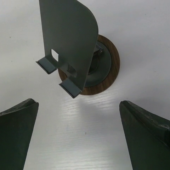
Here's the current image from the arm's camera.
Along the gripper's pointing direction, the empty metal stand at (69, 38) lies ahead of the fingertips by 39mm.
